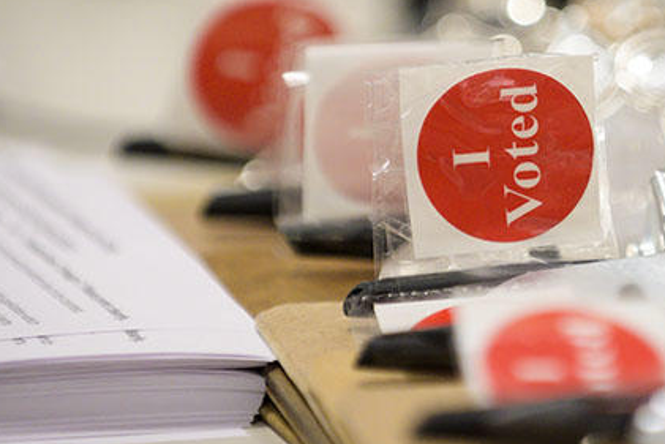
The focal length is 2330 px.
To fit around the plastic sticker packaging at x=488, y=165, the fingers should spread 2.0 inches.
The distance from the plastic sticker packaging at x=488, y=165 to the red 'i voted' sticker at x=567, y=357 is 3.1 inches.
